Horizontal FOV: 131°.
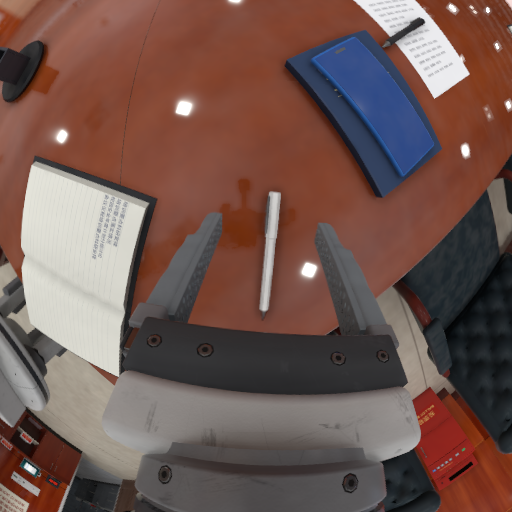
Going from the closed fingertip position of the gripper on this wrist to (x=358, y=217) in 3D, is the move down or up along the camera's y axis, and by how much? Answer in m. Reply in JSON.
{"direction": "up", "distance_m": 0.020}

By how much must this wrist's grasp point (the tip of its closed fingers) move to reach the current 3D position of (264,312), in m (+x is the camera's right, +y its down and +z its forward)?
(-0.001, 0.083, 0.073)

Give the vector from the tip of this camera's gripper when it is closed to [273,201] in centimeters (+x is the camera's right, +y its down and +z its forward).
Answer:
(0.6, -2.9, 3.7)

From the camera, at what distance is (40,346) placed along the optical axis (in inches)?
13.76

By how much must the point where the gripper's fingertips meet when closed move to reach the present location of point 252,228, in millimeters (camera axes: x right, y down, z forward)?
(-14, -6, 53)

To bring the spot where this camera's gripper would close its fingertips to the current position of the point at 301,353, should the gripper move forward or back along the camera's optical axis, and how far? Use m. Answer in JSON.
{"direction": "back", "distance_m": 0.109}

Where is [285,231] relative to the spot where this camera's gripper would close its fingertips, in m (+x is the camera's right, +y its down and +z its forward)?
(0.019, -0.003, 0.056)

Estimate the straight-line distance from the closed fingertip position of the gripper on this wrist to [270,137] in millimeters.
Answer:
96

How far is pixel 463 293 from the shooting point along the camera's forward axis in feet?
1.93

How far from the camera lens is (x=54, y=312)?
0.744ft

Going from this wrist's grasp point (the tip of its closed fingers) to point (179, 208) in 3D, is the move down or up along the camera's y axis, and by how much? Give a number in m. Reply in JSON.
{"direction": "up", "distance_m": 0.025}

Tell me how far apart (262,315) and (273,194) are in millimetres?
129

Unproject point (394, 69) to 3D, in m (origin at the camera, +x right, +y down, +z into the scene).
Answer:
(0.156, -0.210, 0.156)

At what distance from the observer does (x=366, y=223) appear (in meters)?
0.22

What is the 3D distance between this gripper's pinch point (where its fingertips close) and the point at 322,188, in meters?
0.09

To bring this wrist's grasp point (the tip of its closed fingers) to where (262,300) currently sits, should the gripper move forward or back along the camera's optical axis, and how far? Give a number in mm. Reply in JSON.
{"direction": "forward", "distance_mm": 69}

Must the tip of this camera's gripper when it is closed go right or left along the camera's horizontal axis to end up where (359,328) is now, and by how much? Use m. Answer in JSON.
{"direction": "right", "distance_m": 0.031}

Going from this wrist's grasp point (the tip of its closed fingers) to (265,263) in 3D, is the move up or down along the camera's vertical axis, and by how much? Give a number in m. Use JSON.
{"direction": "down", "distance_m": 0.029}
